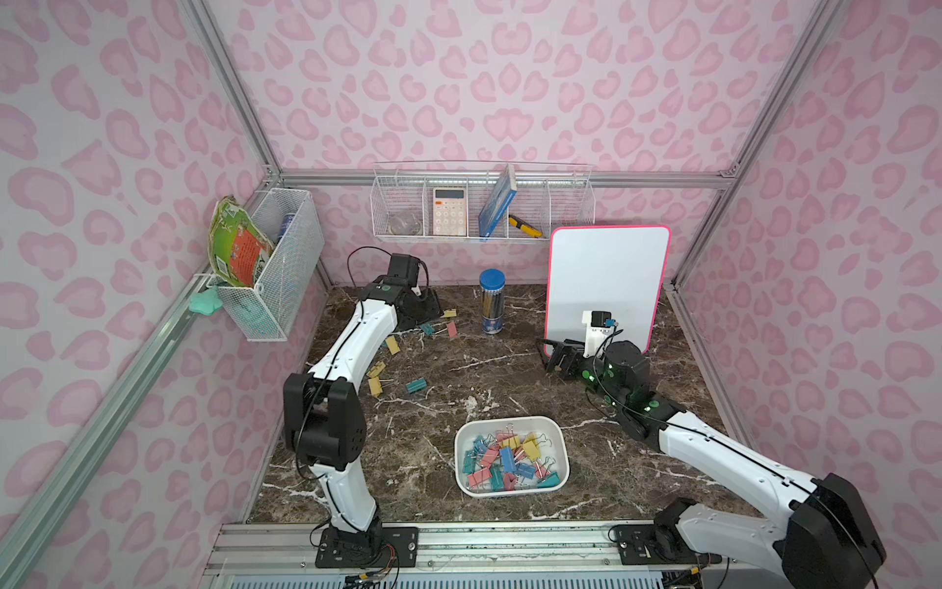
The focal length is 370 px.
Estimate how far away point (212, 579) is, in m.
0.73
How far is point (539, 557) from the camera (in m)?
0.74
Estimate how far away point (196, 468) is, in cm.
72.2
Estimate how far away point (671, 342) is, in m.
1.08
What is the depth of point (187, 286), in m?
0.69
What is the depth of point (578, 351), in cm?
68.4
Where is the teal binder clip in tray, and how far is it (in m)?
(469, 464), 0.832 m
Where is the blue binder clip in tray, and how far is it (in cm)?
(510, 466), 80.1 cm
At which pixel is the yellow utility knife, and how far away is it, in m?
(530, 229), 0.989 m
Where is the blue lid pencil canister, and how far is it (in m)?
(492, 281), 0.966 m
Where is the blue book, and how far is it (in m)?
(504, 193), 0.878 m
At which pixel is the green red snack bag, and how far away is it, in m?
(237, 242), 0.738 m
